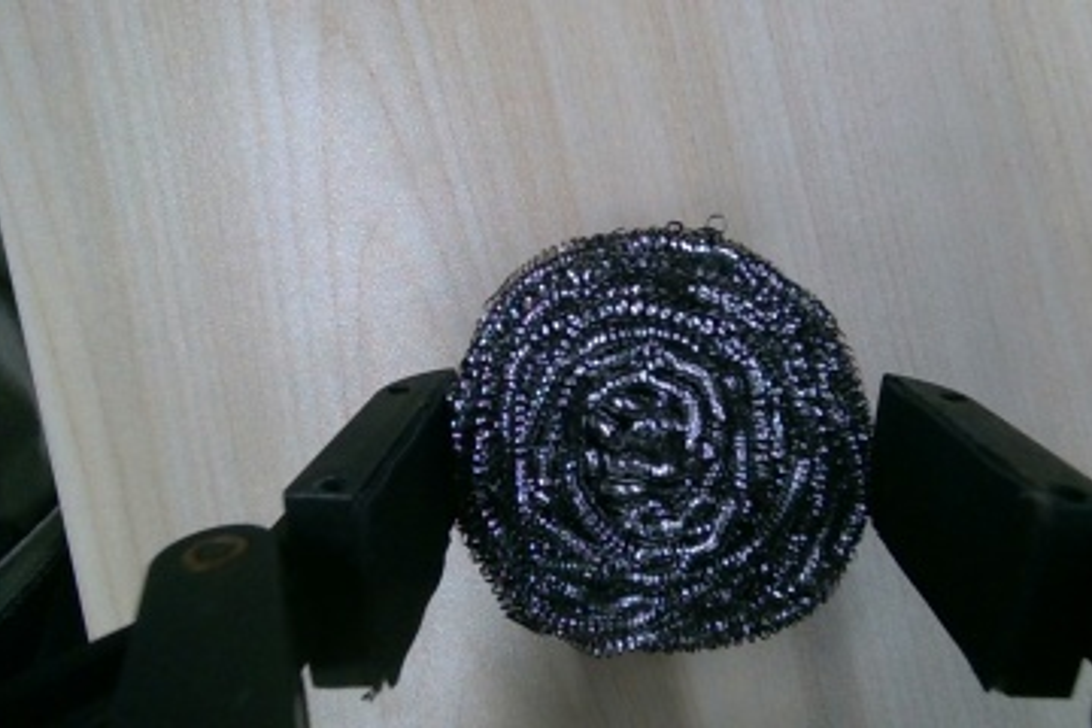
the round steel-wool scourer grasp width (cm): 5.1
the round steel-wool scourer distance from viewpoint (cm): 8.4
